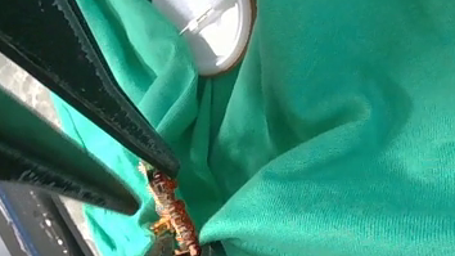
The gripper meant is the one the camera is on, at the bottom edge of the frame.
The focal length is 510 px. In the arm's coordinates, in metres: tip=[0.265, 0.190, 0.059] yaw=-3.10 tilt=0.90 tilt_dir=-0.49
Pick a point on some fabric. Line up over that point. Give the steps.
Fabric: pixel (393, 169)
Where the gripper would land: (286, 199)
Gap right in the picture ≈ 0.040 m
Gap up in the picture ≈ 0.028 m
Picture right, in the arm's axes = (cos(yaw), sin(yaw)) = (cos(-3.10), sin(-3.10)) = (-0.999, -0.042)
Picture up, in the arm's axes = (-sin(yaw), cos(yaw)) = (0.042, -0.999)
Move = gap right × picture right + gap up × picture up = 0.040 × (-0.999, -0.042) + 0.028 × (0.042, -0.999) = (-0.039, -0.030) m
Target = tip + move = (0.265, 0.190) + (-0.039, -0.030) = (0.226, 0.160) m
Length of the move = √((-0.039)² + (-0.030)²) = 0.049 m
Lined up before moving (within 0.02 m)? 0.049 ≥ 0.02, so no
